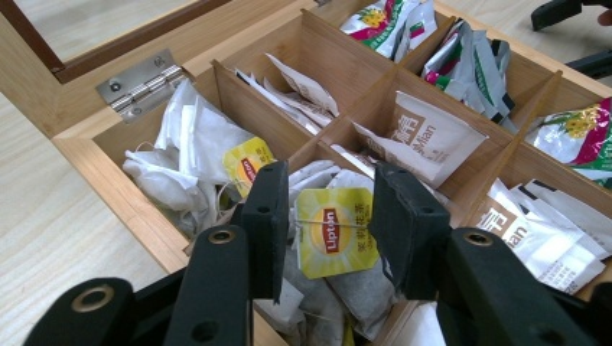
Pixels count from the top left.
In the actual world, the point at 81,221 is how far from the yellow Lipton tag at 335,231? Just about 17.1 cm.
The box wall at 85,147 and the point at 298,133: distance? Just about 9.1 cm.
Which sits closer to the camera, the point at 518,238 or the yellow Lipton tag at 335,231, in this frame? The yellow Lipton tag at 335,231 is the nearer one.
